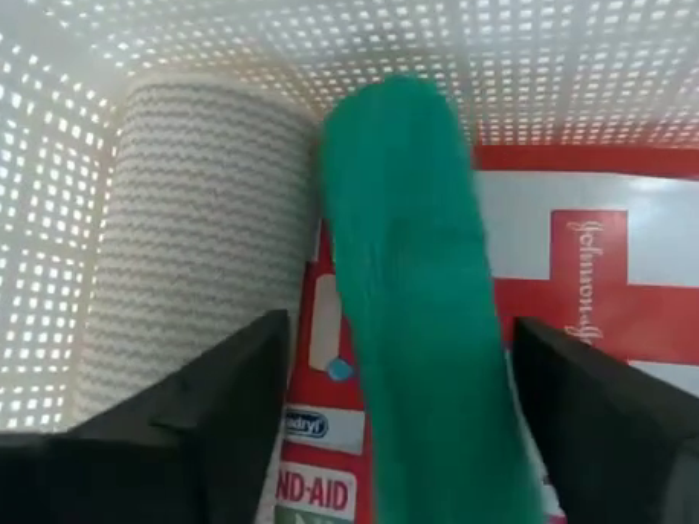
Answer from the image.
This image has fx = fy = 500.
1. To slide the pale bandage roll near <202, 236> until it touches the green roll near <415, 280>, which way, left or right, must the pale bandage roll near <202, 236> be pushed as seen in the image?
right
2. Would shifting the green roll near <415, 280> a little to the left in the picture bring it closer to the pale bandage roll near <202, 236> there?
yes
